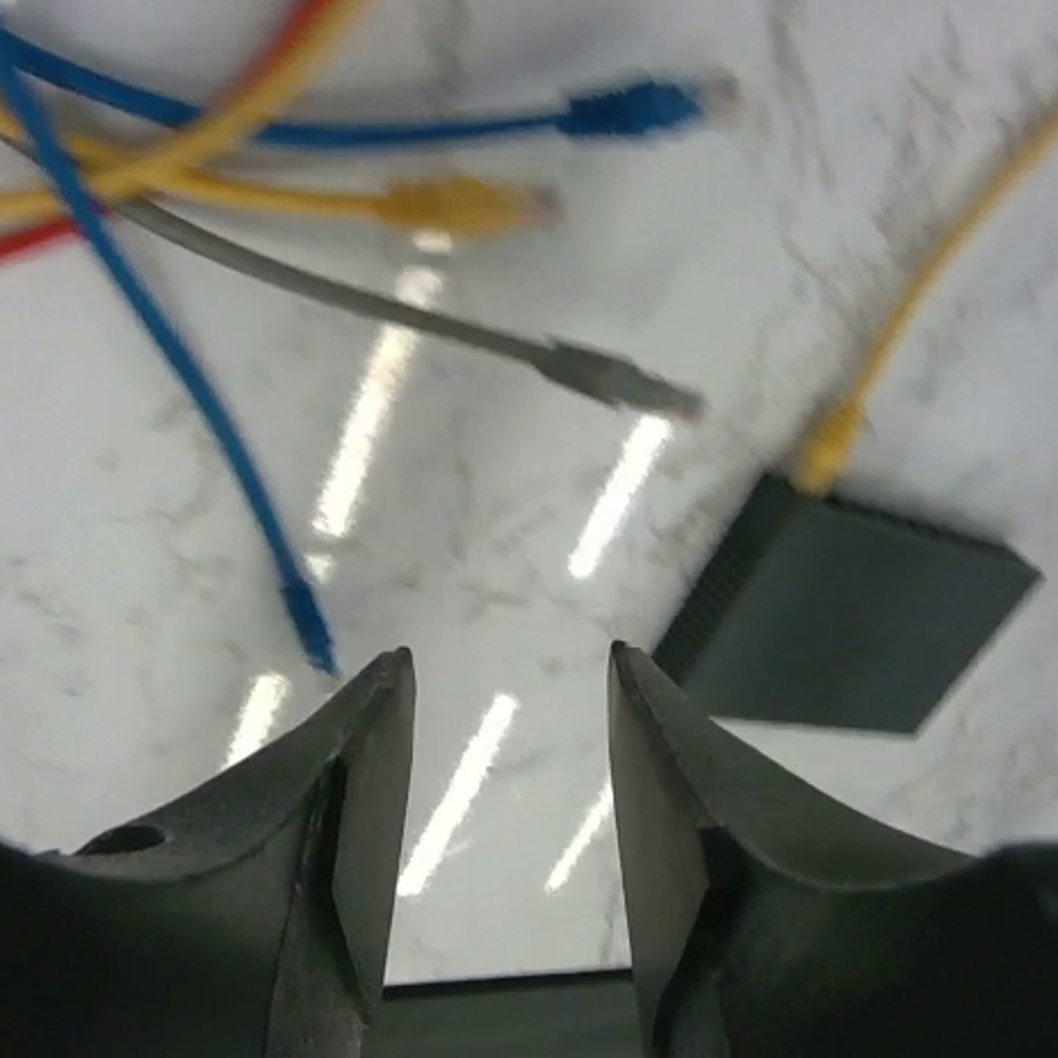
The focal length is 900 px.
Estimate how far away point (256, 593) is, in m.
0.286
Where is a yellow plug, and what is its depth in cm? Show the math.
Location: (450, 204)
Edges: (467, 176), (467, 235)
Span in the image = 235 - 176 = 59 px
Real span ≈ 1.4 cm
Distance from the camera = focal length · real span / span in the image = 900 · 1.4 / 59 = 21.4 cm
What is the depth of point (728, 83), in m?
0.243
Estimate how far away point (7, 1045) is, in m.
0.038
